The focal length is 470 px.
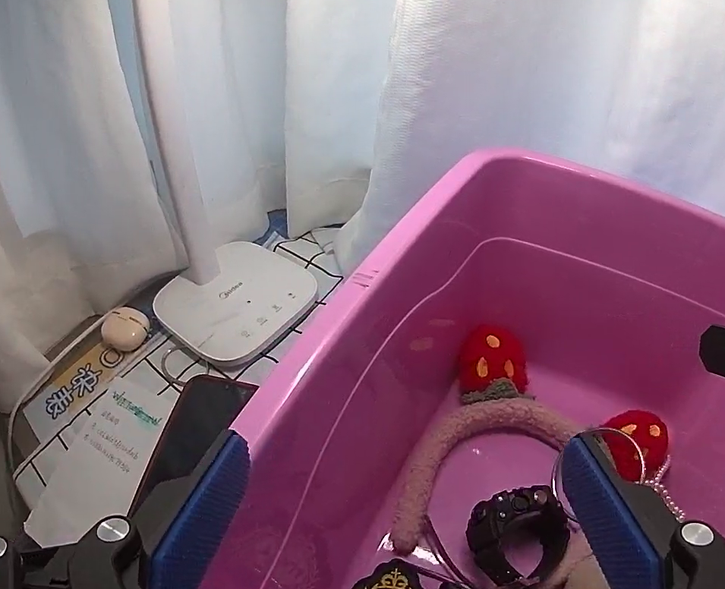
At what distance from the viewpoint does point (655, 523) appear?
0.065 m

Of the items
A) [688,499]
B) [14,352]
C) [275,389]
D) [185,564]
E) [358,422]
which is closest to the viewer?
[185,564]

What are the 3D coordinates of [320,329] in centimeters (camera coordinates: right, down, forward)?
(-1.6, 1.4, 18.1)

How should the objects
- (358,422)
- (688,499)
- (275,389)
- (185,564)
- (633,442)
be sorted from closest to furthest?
(185,564)
(275,389)
(358,422)
(688,499)
(633,442)

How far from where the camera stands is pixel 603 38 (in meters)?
0.261

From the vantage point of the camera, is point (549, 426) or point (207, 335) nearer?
point (549, 426)

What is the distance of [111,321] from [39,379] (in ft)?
0.326

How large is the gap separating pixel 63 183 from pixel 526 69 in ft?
1.275

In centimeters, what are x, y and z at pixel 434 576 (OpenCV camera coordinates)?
(4.3, 18.2, 26.0)

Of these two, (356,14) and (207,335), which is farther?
(207,335)

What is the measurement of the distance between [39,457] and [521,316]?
44.1cm

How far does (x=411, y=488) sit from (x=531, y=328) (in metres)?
0.160

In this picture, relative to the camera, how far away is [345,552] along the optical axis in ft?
0.821

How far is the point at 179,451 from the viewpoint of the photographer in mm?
335

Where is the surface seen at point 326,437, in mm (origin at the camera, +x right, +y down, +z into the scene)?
(-16, 60, 190)

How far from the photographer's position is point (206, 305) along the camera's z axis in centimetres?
43.9

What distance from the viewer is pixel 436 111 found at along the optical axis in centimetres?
27.3

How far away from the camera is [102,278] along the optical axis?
0.425 m

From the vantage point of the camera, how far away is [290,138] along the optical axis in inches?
17.33

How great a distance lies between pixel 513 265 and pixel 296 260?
0.253 meters

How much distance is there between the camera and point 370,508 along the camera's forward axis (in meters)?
0.270

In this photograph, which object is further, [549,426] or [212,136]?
[212,136]

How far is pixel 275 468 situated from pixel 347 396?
0.053m
